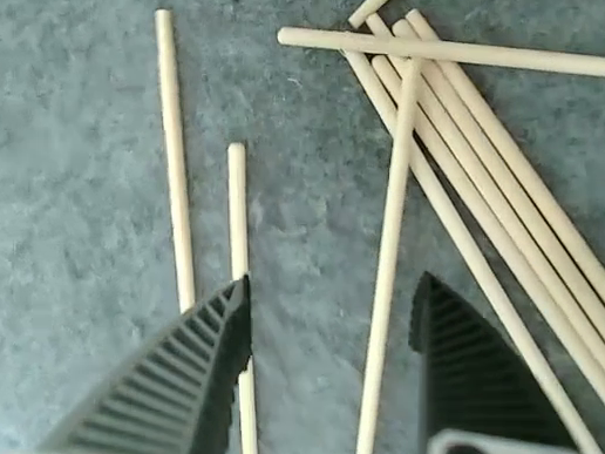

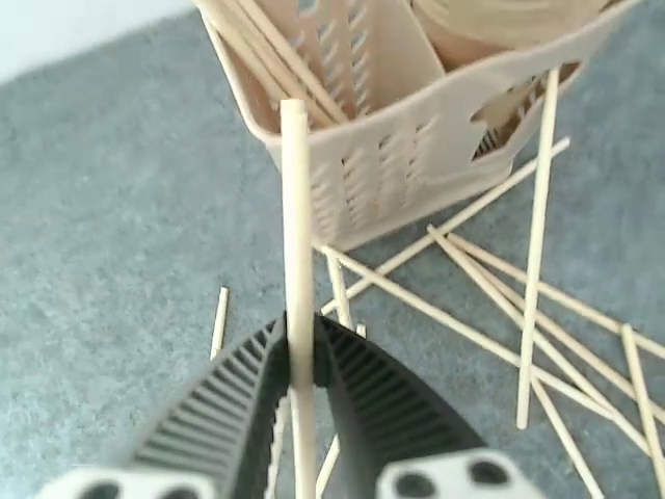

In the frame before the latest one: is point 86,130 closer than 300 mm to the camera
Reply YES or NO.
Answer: YES
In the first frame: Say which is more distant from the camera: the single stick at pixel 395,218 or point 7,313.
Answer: Point 7,313, by depth.
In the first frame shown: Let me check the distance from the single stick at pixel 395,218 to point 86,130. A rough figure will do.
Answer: Roughly 117 mm in a straight line.
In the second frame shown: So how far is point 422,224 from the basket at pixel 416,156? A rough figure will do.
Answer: approx 103 mm
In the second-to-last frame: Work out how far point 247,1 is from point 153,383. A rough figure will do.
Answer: They're about 136 mm apart.
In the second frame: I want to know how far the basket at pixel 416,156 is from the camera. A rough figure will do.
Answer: I'd estimate 206 mm.
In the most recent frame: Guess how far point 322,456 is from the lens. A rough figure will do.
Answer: The depth is 276 mm.
